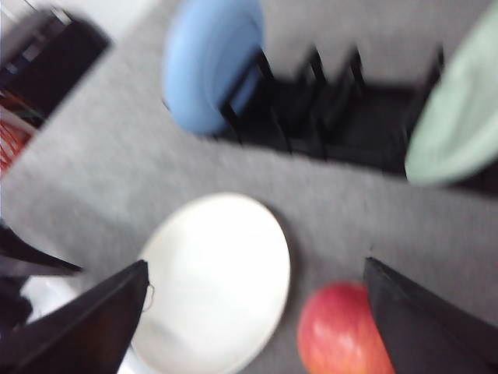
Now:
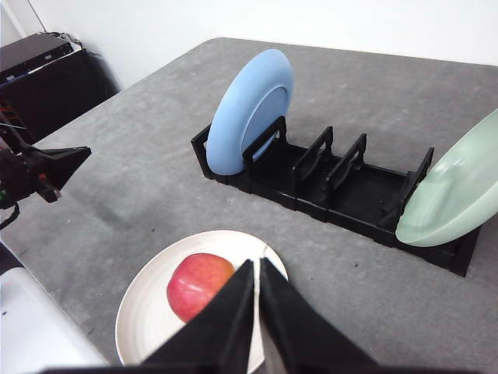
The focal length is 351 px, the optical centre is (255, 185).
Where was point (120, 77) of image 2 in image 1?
[116, 35]
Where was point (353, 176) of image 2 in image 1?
[354, 98]
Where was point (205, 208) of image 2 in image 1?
[198, 173]
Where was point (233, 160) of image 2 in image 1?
[207, 116]
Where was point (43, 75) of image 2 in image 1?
[42, 57]
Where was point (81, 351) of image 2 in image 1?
hidden
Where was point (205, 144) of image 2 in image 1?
hidden
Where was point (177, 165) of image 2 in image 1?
[166, 129]
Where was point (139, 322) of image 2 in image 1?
[148, 310]
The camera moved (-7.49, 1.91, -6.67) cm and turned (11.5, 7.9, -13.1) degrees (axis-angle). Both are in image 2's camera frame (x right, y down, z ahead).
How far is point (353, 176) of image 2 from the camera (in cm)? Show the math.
In image 1: (354, 98)
Lens distortion: small
With the camera's turn undone = (354, 98) rotated by (-11.5, -7.9, 13.1) degrees = (310, 189)
Parallax in x = 310 - 353 = -43 px
Pixels from centre = 310 - 255 = 55 px
Depth = (focal length × move right - pixels from centre × move ahead) / parallax = (351 × (-7.49) - 55 × (-6.67)) / (-43) = (-2628.99 - (-366.85)) / (-43) = -2262.14 / (-43) = 52.6 cm
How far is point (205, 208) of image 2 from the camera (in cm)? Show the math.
In image 1: (198, 173)
Lens distortion: small
With the camera's turn undone = (198, 173) rotated by (-11.5, -7.9, 13.1) degrees = (143, 225)
Parallax in x = 143 - 205 = -62 px
Pixels from centre = 143 - 255 = -112 px
Depth = (focal length × move right - pixels from centre × move ahead) / parallax = (351 × (-7.49) - (-112) × (-6.67)) / (-62) = (-2628.99 - 747.04) / (-62) = -3376.03 / (-62) = 54.5 cm
